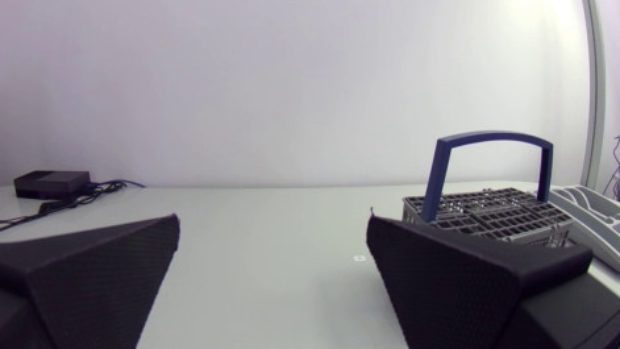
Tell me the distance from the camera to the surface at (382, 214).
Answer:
About 25 inches
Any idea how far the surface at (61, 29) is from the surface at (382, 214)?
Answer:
About 41 inches
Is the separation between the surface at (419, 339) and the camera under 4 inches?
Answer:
Yes
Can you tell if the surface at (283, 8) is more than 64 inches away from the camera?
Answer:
No
